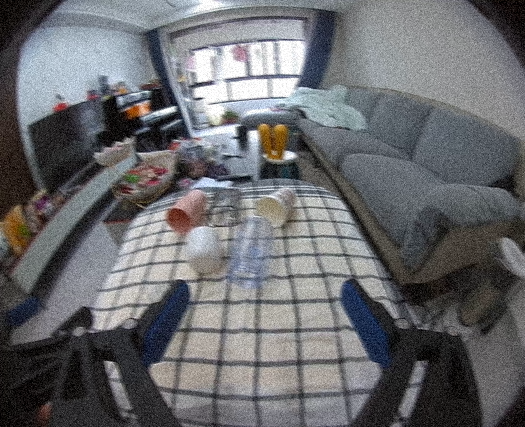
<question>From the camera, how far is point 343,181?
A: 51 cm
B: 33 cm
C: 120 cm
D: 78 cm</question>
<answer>C</answer>
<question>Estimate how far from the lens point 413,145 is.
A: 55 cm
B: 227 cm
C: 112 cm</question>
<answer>C</answer>
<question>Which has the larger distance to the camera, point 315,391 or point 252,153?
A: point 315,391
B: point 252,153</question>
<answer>B</answer>
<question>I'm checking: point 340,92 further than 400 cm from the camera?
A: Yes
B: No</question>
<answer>B</answer>
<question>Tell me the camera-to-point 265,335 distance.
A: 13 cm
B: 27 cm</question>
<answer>B</answer>
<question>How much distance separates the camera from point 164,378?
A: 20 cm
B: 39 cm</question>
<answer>A</answer>
